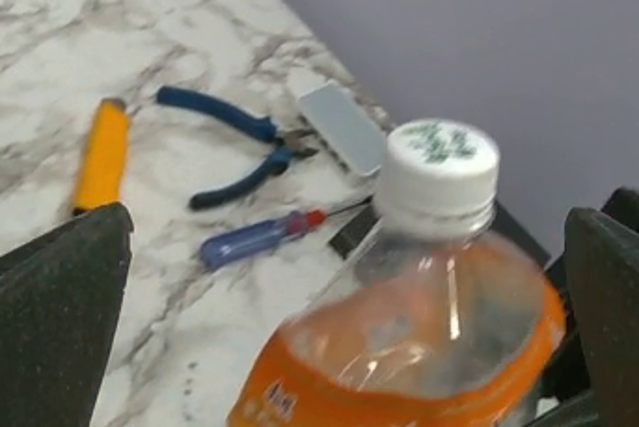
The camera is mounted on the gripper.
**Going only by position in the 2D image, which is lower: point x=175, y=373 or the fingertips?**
point x=175, y=373

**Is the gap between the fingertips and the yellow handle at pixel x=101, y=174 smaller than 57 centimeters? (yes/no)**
yes

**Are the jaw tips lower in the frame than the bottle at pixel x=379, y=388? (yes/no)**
no

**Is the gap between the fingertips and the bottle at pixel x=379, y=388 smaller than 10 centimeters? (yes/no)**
yes

